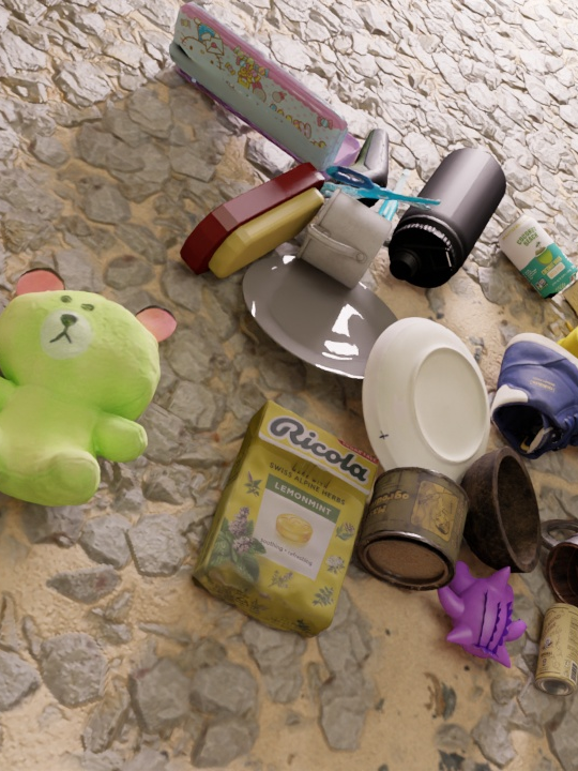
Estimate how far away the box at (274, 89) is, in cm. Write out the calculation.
Edge pixels: (173, 27), (353, 162)
Actual size across the line of sight ~ 23.5 cm
Apparent size = sqrt((353 - 173)**2 + (162 - 27)**2) = 225 px
Focal length ~ 980 px
Depth = focal length * actual size / apparent size = 980 * 23.5 / 225 = 102.4 cm
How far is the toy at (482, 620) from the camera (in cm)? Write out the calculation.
Edge pixels: (506, 566), (506, 667)
Actual size across the line of sight ~ 9.2 cm
Apparent size = 667 - 566 = 101 px
Depth = focal length * actual size / apparent size = 980 * 9.2 / 101 = 89.3 cm
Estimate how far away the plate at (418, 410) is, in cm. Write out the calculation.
Edge pixels: (426, 318), (426, 470)
Actual size across the line of sight ~ 14.8 cm
Apparent size = 470 - 318 = 152 px
Depth = focal length * actual size / apparent size = 980 * 14.8 / 152 = 95.4 cm
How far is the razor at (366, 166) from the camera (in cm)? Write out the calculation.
Edge pixels: (372, 129), (368, 206)
Actual size across the line of sight ~ 8.7 cm
Apparent size = sqrt((372 - 368)**2 + (206 - 129)**2) = 77 px
Depth = focal length * actual size / apparent size = 980 * 8.7 / 77 = 110.7 cm
